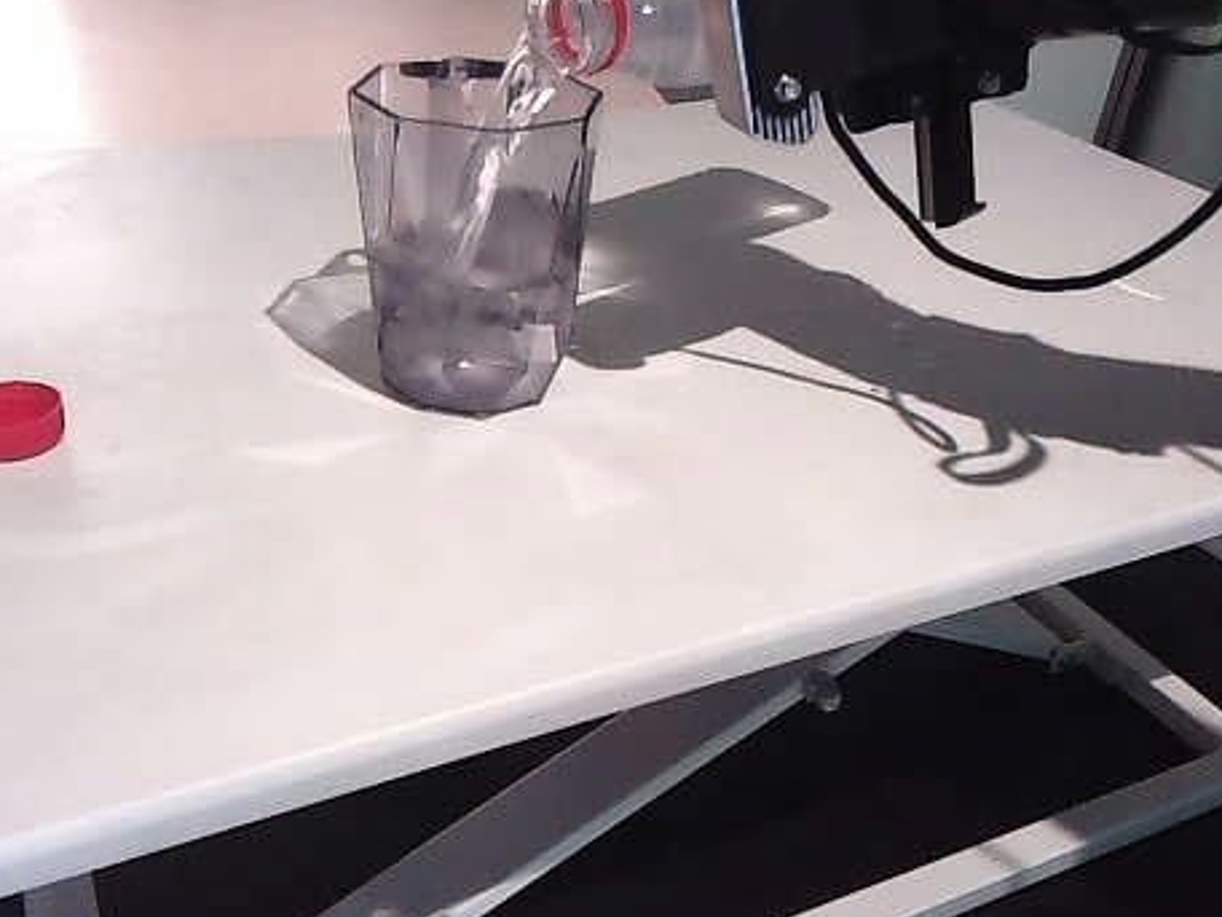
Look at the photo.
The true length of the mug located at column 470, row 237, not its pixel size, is 0.123 m.
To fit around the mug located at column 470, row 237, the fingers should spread 0.074 m.
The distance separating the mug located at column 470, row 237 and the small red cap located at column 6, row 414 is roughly 0.159 m.
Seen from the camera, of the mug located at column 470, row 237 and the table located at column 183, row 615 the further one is the mug.
